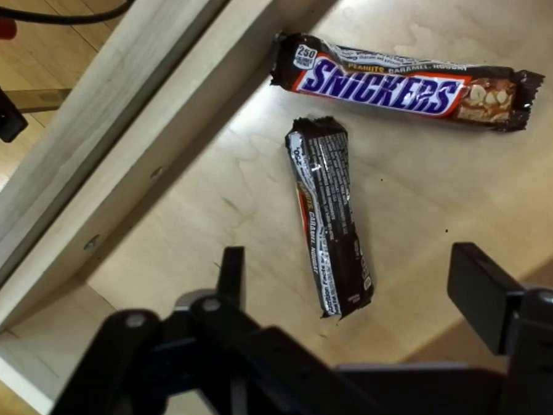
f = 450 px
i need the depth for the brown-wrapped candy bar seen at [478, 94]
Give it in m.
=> Around 0.221 meters.
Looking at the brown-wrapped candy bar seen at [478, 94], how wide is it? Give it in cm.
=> Best guess: 2.6 centimeters.
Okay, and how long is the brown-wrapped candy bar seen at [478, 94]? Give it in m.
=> close to 0.128 meters
